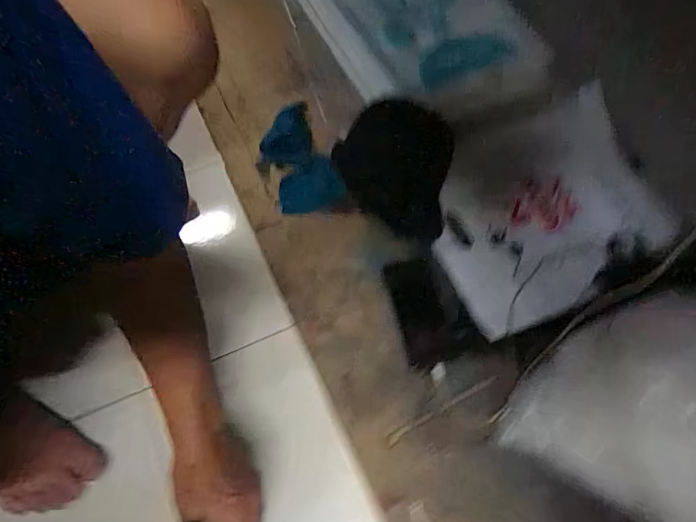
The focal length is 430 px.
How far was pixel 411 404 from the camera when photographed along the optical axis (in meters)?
0.594

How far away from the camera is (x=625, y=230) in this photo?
0.717 metres

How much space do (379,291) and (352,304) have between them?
0.151ft

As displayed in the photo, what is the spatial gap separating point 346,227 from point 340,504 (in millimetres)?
384

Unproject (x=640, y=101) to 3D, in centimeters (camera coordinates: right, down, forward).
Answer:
(44.2, -24.2, 64.3)

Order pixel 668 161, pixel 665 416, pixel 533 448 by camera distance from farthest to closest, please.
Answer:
pixel 668 161 → pixel 533 448 → pixel 665 416

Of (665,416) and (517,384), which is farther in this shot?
(517,384)

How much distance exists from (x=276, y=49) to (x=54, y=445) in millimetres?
678

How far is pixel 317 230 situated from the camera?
2.212ft

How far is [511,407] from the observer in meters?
0.585

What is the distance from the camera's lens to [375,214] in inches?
27.11

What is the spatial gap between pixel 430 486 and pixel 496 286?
11.75 inches

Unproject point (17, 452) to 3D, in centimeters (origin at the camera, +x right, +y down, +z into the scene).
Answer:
(-38.1, 22.1, 50.1)

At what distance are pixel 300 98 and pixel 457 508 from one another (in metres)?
0.668

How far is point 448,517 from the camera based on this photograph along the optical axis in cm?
54.8

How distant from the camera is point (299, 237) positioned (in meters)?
0.671

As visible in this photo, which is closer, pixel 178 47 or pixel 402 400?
pixel 178 47

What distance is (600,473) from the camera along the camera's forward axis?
0.514 m

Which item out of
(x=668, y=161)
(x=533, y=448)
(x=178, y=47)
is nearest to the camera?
(x=178, y=47)

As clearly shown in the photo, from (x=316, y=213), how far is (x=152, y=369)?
1.202 ft

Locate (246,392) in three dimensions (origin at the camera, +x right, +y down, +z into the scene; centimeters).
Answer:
(-13.9, 17.9, 58.6)

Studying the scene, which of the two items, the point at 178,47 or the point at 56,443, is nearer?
the point at 178,47

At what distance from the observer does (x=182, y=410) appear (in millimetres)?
389
